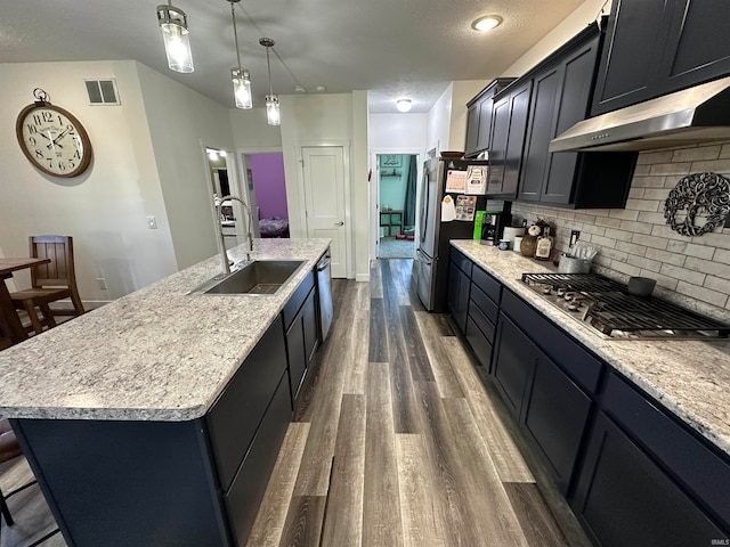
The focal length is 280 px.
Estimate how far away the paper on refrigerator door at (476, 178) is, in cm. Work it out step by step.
Opposite edges: (476, 165), (476, 195)
True size: about 30.4 cm
Size in pixels = 195 - 165 = 30 px
Distance from the camera = focal length * true size / size in pixels = 280 * 30.4 / 30 = 283.7 cm
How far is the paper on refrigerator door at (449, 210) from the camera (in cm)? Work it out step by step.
Opposite edges: (448, 194), (448, 221)
True size: about 28.8 cm
Size in pixels = 221 - 194 = 27 px
Distance from the camera = focal length * true size / size in pixels = 280 * 28.8 / 27 = 298.7 cm
